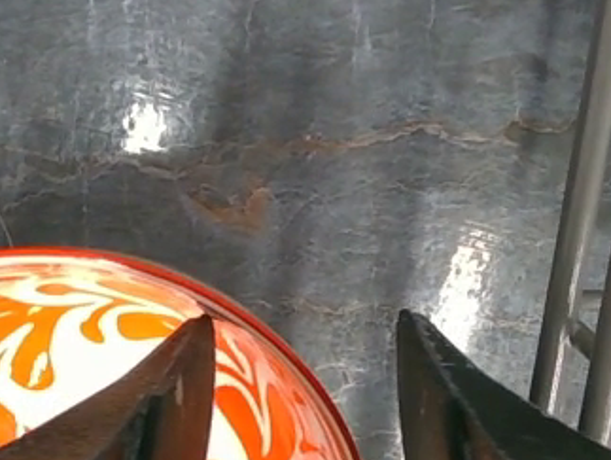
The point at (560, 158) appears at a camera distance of 18.1 cm.
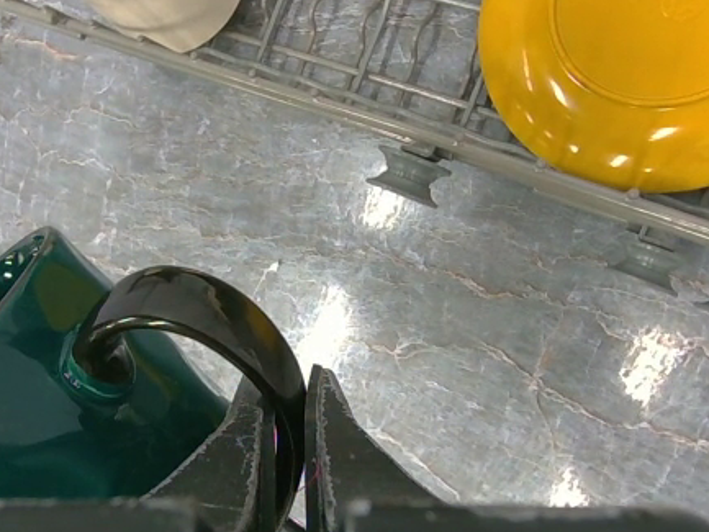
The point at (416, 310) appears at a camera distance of 33.2 cm.
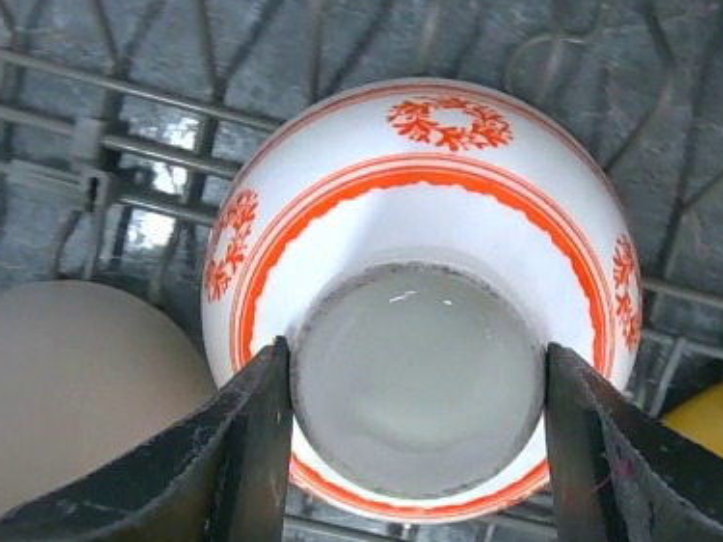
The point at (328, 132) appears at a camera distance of 16.6 cm.
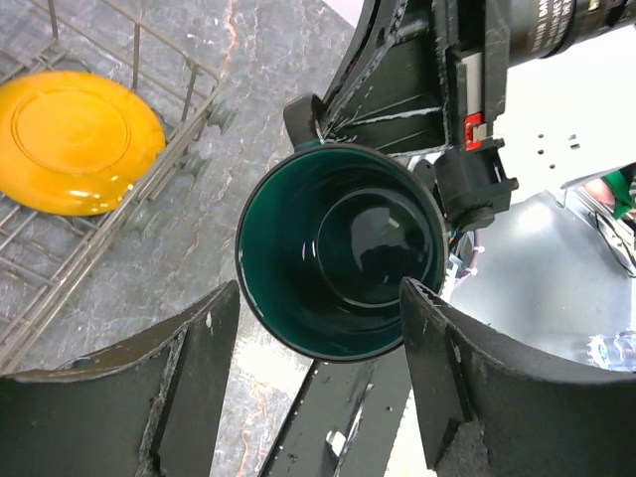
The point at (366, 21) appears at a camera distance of 18.3 cm.
